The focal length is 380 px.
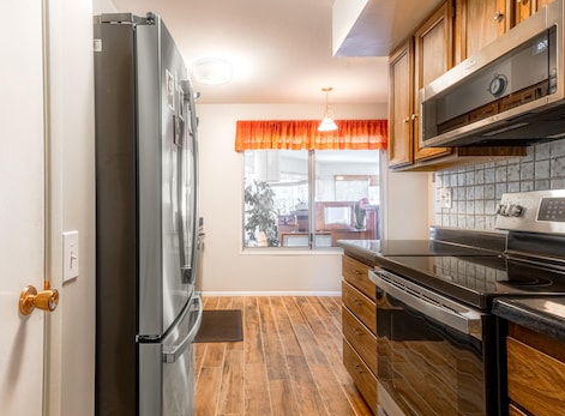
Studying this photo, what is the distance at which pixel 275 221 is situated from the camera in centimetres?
513

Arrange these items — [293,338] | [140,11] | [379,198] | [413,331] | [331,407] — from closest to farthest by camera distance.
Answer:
[413,331] → [331,407] → [140,11] → [293,338] → [379,198]

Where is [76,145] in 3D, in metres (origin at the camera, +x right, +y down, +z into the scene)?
(-0.56, -0.17, 1.05)

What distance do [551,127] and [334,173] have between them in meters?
3.73

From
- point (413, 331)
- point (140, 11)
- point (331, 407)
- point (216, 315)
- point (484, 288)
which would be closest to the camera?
point (484, 288)

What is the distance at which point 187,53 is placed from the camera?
3.40 meters

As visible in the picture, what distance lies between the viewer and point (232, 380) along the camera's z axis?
2.59 metres

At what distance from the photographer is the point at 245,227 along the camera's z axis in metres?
5.07

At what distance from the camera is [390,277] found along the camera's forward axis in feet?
5.17

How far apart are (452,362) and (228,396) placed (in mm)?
1660

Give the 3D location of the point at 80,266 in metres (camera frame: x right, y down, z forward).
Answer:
(-0.57, 0.17, 1.08)

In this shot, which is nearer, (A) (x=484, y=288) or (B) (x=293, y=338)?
(A) (x=484, y=288)

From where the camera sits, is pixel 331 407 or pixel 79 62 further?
pixel 331 407

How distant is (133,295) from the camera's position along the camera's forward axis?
3.97 ft

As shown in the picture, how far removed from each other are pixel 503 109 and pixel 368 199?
385 centimetres

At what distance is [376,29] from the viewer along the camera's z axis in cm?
219

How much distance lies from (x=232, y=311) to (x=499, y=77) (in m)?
3.63

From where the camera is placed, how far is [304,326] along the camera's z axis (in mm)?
3738

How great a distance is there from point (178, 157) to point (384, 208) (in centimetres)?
402

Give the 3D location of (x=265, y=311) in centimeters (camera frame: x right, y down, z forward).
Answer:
(-18, 116, 430)

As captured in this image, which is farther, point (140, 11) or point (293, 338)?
point (293, 338)

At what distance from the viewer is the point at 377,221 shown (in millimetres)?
5120

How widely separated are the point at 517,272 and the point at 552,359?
617 millimetres
